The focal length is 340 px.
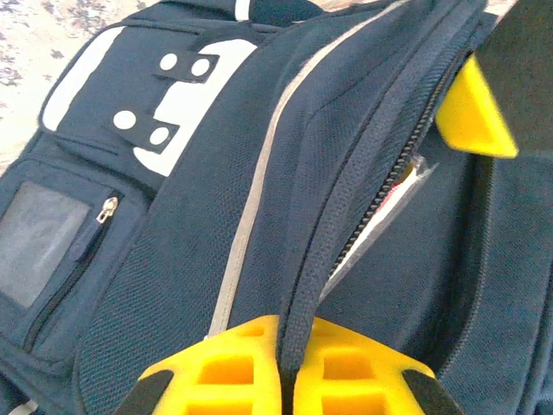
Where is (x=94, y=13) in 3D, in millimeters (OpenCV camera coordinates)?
(-222, -240, 414)

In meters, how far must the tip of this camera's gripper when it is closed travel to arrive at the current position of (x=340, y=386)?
0.036

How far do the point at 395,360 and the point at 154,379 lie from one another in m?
0.046

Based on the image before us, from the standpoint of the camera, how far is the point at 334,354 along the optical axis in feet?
0.231

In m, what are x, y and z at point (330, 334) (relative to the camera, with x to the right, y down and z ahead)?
(0.013, 0.029, 0.078)

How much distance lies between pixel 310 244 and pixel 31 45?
496mm

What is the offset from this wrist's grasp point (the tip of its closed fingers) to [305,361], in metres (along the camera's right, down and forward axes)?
(0.004, -0.004, -0.027)

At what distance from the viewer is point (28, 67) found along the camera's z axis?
0.421 metres

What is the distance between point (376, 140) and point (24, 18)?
1.583 feet

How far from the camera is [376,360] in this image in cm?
6.7

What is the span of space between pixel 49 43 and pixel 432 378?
1.713ft

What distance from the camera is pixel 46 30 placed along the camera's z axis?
402 millimetres

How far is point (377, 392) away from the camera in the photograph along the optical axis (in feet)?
0.189

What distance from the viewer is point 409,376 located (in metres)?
0.060

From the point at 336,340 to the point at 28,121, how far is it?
45.5 cm

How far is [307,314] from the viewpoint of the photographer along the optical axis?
6.4 centimetres

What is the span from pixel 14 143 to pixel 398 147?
453 mm

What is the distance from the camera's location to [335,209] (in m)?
0.066

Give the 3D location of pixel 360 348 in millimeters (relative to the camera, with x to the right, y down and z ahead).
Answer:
(18, 30, 71)

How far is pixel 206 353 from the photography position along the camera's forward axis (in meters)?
0.070
